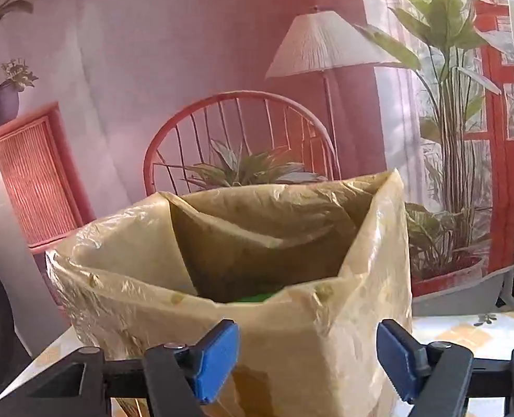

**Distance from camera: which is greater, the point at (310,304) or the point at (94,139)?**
the point at (94,139)

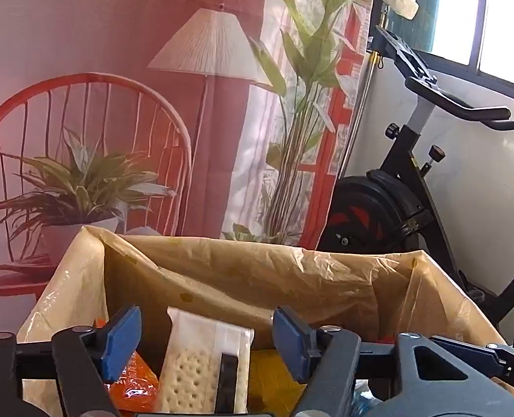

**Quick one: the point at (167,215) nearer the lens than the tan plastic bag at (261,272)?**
no

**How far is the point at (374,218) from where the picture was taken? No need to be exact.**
roughly 122 centimeters

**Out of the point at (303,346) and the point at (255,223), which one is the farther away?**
the point at (255,223)

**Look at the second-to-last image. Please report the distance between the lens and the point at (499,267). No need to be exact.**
roughly 94 centimeters

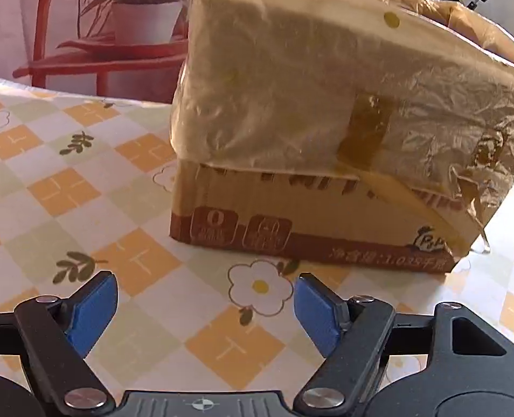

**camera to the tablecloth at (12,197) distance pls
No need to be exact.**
roughly 34 centimeters

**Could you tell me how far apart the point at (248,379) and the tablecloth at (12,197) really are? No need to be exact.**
roughly 28 centimeters

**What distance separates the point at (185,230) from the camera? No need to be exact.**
roughly 34 centimeters

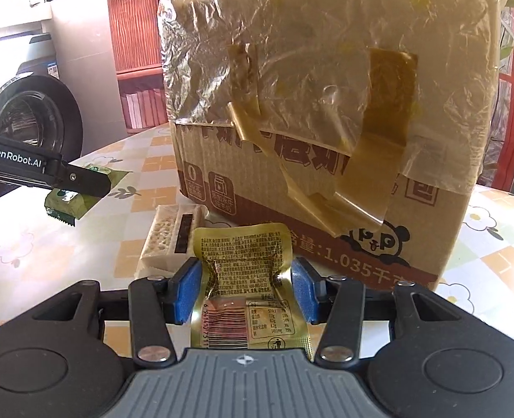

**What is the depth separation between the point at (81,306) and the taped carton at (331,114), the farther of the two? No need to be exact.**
roughly 11 centimeters

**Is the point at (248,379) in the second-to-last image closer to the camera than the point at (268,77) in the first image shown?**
yes

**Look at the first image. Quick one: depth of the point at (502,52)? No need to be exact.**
roughly 75 centimeters

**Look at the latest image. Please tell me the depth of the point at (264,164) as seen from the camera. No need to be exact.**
roughly 25 centimeters

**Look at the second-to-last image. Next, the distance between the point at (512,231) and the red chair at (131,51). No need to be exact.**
roughly 71 centimeters

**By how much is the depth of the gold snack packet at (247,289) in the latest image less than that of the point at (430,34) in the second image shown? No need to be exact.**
124 centimeters

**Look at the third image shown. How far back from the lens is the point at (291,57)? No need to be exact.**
roughly 23 centimeters

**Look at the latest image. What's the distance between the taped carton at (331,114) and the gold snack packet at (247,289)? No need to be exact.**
roughly 12 centimeters

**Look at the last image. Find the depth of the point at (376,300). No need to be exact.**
roughly 9 centimeters

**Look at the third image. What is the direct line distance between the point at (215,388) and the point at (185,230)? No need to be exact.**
roughly 13 centimeters

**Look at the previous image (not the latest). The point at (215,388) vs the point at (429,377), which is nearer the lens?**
the point at (429,377)

